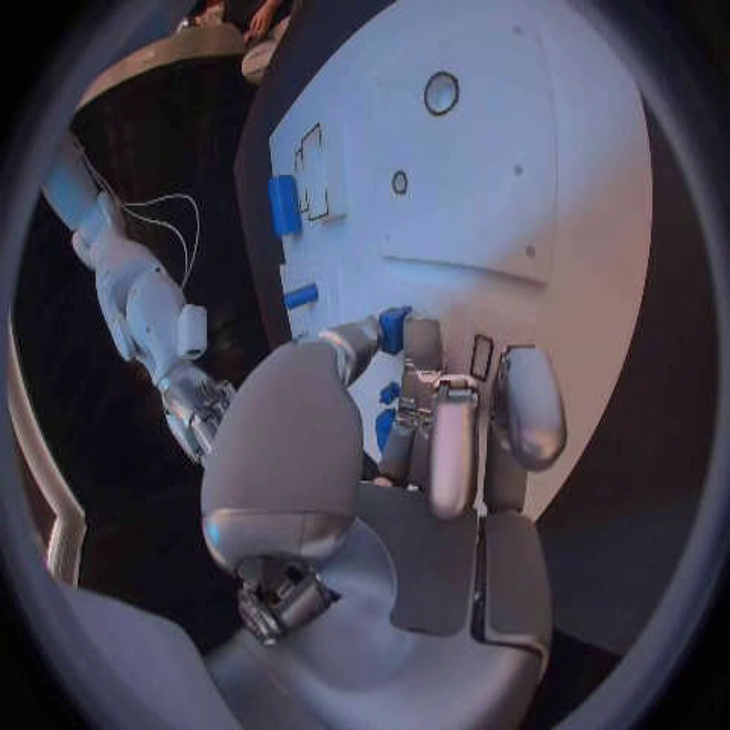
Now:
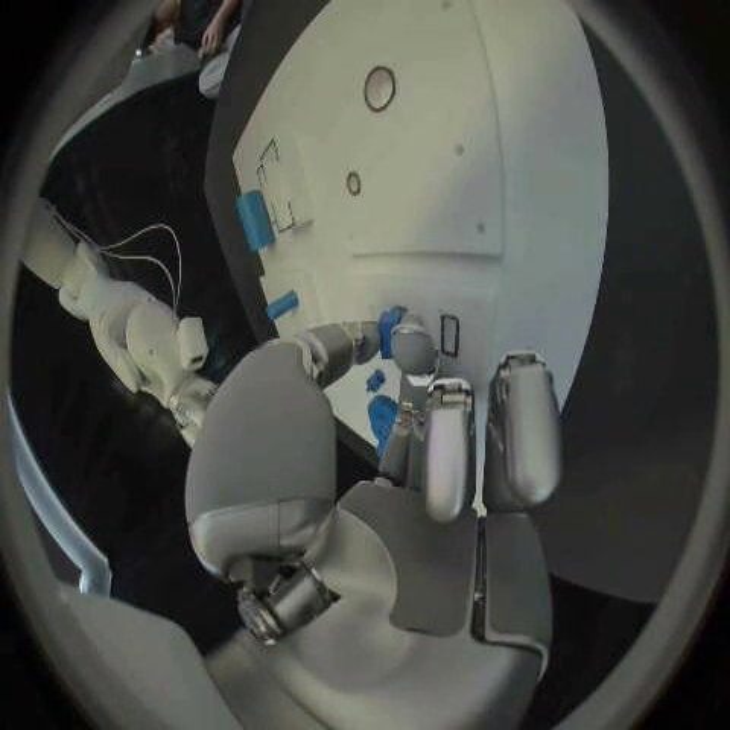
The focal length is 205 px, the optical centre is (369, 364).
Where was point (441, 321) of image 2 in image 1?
[475, 341]
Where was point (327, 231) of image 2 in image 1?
[362, 228]
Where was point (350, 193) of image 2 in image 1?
[394, 192]
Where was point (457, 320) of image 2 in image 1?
[491, 342]
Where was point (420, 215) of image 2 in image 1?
[468, 227]
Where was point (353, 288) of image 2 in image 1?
[381, 291]
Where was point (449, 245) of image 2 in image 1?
[495, 264]
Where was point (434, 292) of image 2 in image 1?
[470, 310]
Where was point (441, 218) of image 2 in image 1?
[490, 234]
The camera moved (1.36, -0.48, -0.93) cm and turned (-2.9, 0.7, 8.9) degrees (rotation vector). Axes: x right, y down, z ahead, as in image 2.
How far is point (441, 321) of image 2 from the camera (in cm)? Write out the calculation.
Match in image 1: (475, 341)
Lens distortion: too large to triangulate
Depth by eye ≈ 12.2 cm
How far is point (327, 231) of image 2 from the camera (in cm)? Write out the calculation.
Match in image 1: (362, 228)
Lens distortion: too large to triangulate
Depth by eye ≈ 16.0 cm
